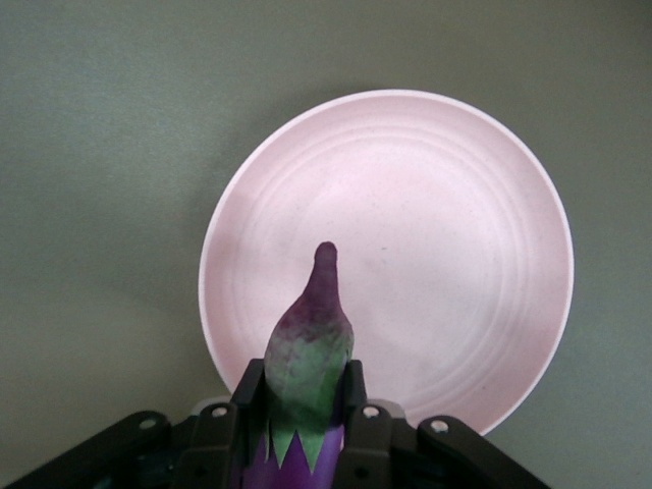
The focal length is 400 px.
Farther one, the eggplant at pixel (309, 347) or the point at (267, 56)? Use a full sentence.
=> For the eggplant at pixel (309, 347) versus the point at (267, 56), the deeper object is the point at (267, 56).
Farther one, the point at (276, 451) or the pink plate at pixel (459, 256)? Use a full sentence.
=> For the point at (276, 451) versus the pink plate at pixel (459, 256), the deeper object is the pink plate at pixel (459, 256).
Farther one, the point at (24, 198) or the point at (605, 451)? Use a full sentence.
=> For the point at (24, 198) versus the point at (605, 451), the deeper object is the point at (605, 451).
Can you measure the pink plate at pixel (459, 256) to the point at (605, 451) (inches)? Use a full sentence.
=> The pink plate at pixel (459, 256) and the point at (605, 451) sit about 7.0 inches from each other.
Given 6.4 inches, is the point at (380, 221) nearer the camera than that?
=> no
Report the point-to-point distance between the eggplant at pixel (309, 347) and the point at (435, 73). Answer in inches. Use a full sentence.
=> The Euclidean distance from the eggplant at pixel (309, 347) to the point at (435, 73) measures 6.7 inches.
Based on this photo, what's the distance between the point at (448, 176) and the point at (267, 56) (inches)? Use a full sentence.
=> The real-world distance between the point at (448, 176) and the point at (267, 56) is approximately 4.6 inches.
